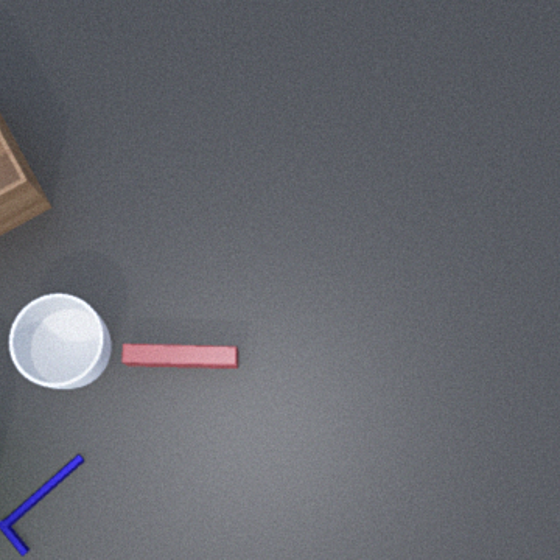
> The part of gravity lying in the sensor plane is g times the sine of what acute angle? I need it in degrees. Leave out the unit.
12
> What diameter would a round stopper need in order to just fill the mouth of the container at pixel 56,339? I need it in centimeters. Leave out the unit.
5
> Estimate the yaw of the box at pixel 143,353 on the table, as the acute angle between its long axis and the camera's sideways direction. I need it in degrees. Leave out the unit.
2
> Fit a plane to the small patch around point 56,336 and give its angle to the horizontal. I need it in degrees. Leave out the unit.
0
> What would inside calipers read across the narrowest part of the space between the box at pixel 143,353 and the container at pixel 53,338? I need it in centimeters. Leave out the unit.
1
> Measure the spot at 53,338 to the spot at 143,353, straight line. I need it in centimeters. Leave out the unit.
6
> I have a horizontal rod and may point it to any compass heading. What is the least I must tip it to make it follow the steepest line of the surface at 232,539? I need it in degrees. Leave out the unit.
0
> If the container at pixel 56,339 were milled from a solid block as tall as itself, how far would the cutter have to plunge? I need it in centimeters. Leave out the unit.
3
